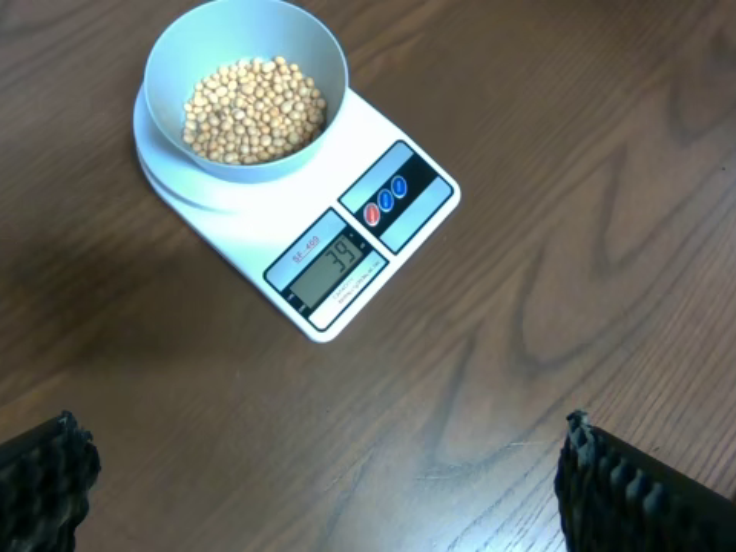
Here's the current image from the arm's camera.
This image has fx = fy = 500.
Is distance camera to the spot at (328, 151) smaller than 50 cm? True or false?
True.

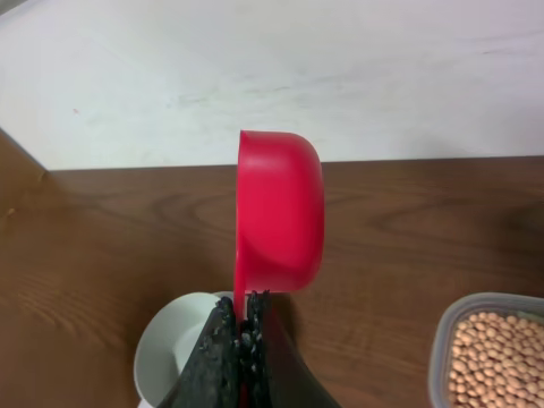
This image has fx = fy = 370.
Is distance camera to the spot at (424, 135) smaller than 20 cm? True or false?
False.

